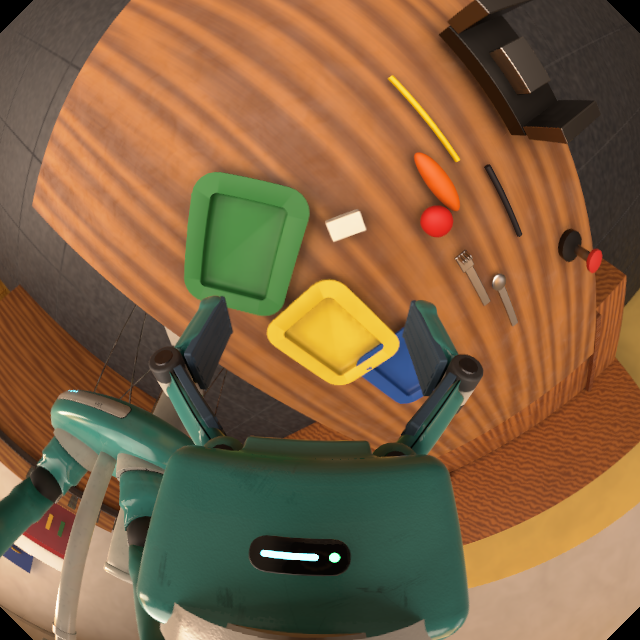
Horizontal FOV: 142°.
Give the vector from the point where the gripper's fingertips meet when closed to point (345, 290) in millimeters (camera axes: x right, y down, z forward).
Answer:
(40, -43, 257)

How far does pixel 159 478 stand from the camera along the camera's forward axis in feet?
1.297

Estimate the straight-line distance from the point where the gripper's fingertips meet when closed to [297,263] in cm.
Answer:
26.7

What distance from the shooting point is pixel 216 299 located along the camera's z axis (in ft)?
0.407

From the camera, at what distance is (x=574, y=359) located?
1.802ft

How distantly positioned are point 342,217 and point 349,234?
0.026 metres

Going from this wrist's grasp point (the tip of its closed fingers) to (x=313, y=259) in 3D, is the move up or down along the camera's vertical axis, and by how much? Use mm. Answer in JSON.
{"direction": "up", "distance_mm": 89}

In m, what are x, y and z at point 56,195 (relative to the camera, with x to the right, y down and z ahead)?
(-0.515, -0.243, 0.271)

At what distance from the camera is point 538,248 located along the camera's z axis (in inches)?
14.01

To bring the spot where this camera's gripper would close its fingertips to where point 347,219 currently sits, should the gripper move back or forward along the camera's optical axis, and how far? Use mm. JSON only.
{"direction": "forward", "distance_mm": 194}

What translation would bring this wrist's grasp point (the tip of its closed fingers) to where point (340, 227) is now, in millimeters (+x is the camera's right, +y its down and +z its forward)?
(29, -124, 201)

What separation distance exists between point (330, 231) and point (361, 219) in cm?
4.6

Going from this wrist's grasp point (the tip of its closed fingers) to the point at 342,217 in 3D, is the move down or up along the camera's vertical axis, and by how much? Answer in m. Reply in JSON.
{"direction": "up", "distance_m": 0.136}

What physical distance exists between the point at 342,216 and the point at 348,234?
0.088 feet

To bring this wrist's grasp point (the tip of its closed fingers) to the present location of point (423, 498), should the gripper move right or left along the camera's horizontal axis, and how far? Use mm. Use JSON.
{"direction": "right", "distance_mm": 23}

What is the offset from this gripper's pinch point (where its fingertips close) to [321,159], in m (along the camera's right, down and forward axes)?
(0.003, -0.210, 0.161)

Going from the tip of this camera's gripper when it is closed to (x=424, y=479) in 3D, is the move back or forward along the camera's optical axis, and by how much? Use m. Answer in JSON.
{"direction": "back", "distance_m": 0.090}

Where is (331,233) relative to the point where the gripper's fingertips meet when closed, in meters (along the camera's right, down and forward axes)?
(0.017, -0.117, 0.206)

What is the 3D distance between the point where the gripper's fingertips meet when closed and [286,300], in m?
0.296

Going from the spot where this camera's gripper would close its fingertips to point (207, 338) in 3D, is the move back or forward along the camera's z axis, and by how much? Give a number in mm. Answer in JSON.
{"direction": "back", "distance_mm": 27}
